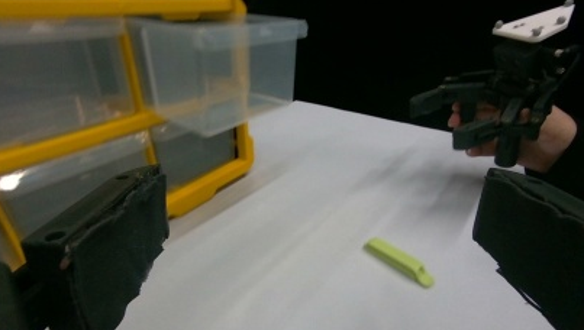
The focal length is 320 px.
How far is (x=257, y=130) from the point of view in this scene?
57.6cm

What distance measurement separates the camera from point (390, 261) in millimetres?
283

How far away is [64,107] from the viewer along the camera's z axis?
0.241m

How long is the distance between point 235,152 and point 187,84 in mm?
183

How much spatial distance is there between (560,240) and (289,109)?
63.7 cm

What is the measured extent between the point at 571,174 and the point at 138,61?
450 millimetres

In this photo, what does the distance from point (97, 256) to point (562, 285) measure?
0.325ft

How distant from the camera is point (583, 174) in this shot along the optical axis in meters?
0.331

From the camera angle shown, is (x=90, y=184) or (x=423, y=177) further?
(x=423, y=177)

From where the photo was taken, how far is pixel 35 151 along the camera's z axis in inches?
8.95

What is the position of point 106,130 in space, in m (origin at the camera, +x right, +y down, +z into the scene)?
(-0.157, -0.029, 0.264)

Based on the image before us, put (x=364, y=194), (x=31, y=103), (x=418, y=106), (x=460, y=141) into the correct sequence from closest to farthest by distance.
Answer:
(x=31, y=103), (x=460, y=141), (x=418, y=106), (x=364, y=194)

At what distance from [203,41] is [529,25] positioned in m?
0.317

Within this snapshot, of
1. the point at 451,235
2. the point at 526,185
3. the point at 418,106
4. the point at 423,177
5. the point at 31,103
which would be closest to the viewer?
the point at 526,185

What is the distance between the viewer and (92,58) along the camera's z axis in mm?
247

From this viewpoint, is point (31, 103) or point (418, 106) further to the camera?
point (418, 106)

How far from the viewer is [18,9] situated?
0.200 metres

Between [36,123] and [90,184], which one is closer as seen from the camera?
[36,123]

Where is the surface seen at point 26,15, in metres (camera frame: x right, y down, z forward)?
(-0.173, -0.098, 0.204)

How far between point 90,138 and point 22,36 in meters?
0.082

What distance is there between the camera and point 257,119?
627mm

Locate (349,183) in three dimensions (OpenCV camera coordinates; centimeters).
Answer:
(7.6, 2.4, 41.5)

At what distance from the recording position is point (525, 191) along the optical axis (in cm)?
7.8
